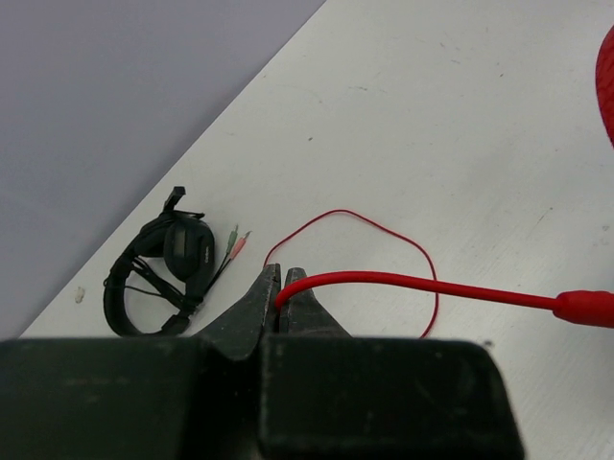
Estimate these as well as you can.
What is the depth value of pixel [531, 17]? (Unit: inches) 19.7 in
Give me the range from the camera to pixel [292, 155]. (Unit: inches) 22.6 in
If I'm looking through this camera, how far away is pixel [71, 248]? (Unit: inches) 25.7 in
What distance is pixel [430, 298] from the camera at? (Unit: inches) 15.7 in
